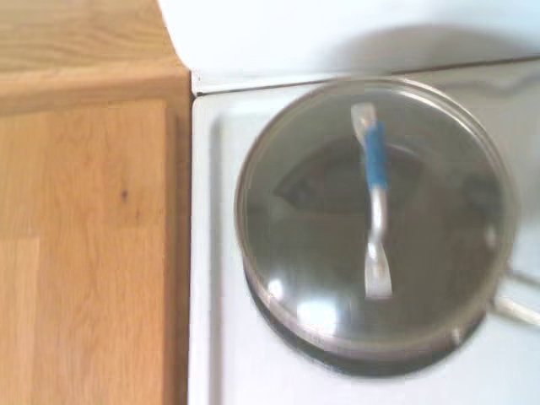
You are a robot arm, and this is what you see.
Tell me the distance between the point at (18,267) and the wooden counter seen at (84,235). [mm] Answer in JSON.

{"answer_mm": 57}

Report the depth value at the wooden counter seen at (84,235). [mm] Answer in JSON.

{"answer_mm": 385}

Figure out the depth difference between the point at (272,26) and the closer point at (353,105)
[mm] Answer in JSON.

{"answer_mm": 53}

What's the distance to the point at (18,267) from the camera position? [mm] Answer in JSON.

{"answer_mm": 388}

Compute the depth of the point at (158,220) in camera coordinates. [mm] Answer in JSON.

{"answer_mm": 381}

